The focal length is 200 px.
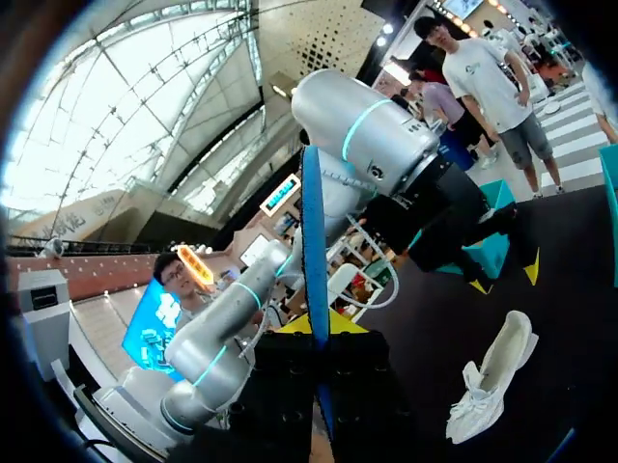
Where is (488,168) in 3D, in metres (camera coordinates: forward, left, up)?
(1.931, -2.210, 0.924)

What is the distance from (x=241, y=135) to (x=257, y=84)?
169.0cm

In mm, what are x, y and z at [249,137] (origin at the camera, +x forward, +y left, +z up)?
(5646, 2334, 3197)

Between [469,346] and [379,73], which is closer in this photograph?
[469,346]

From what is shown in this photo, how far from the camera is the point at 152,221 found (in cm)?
389.9

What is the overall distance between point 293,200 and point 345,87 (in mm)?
7423

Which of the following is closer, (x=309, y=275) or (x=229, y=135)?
(x=309, y=275)

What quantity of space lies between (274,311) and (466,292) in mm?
3107

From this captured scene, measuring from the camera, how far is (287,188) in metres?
7.420

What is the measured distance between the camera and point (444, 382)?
34.1cm

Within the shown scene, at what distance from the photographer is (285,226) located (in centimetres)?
740.6

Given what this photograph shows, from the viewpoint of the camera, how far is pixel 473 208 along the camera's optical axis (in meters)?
0.159

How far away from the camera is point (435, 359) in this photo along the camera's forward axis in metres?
0.428

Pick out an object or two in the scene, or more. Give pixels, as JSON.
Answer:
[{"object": "white shoe", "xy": [492, 377]}]

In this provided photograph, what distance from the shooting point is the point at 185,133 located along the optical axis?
11.778 feet

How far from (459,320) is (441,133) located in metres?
3.022

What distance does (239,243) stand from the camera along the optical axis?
23.379 feet

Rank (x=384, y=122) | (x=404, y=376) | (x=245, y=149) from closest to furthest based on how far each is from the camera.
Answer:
(x=384, y=122), (x=404, y=376), (x=245, y=149)
